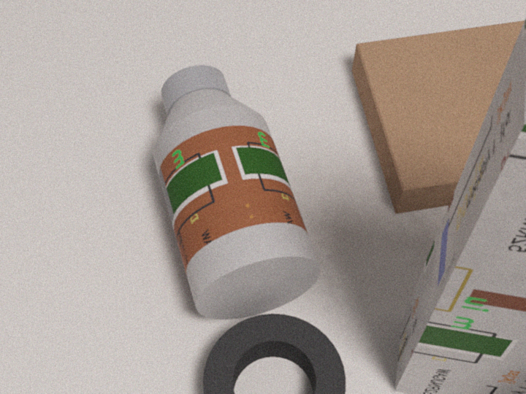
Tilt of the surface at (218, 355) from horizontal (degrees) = 0
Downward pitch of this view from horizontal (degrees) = 60
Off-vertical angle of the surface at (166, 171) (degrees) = 26
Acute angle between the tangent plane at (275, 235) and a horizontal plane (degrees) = 22
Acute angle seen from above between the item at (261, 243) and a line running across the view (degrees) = 73
